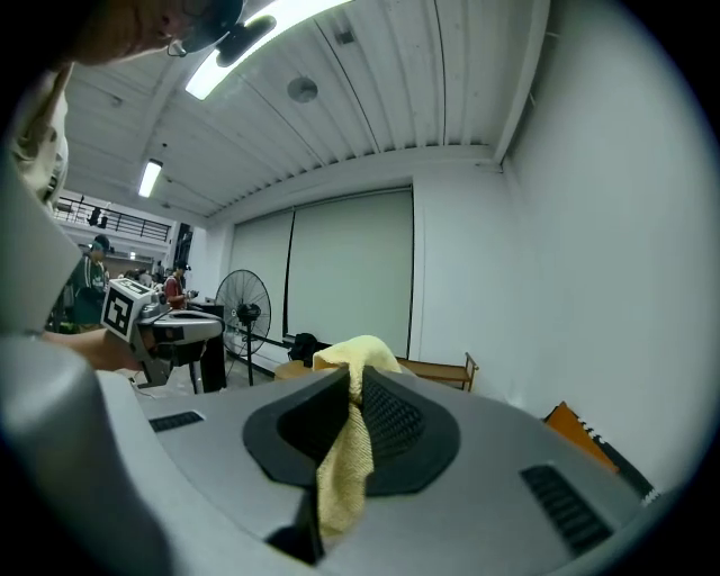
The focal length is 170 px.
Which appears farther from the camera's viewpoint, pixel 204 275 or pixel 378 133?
pixel 204 275

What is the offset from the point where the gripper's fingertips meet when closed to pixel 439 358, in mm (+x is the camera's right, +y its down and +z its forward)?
(751, 645, 1339)

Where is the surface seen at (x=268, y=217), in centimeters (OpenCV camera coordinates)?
(-167.1, -121.2, 275.3)

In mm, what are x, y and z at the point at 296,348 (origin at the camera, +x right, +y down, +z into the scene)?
(-803, 802, 1987)

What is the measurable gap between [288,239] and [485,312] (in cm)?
271.8

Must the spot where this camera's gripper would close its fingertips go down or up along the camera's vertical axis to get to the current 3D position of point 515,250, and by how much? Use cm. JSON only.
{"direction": "up", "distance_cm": 36.5}

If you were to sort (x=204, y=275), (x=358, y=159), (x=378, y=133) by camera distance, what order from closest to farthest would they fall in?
1. (x=378, y=133)
2. (x=358, y=159)
3. (x=204, y=275)

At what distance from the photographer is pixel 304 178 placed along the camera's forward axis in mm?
2131

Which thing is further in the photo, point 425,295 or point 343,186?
point 343,186

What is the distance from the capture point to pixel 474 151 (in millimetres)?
1318

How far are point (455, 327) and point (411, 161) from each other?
1.789m

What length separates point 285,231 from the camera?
2.552 metres

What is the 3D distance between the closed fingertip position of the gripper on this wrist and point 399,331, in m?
1.786

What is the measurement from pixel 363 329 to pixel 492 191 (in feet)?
6.648

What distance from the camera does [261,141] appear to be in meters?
1.449

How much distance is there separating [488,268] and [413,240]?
31.46 inches

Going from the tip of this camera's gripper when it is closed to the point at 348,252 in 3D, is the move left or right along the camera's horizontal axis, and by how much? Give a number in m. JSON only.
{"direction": "left", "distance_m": 0.145}

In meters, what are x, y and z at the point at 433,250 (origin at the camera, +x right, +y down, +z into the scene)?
(0.704, -0.328, 1.543)

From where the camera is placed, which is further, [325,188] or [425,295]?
[325,188]

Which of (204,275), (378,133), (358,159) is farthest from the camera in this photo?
(204,275)

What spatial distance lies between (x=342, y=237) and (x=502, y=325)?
1995 millimetres

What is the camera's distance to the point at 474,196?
4.592 ft

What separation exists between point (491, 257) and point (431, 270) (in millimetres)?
575

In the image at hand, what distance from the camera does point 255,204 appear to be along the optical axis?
2537 mm

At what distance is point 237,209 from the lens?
9.032 ft

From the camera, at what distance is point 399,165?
165.1 cm

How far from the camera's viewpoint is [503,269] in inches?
49.77
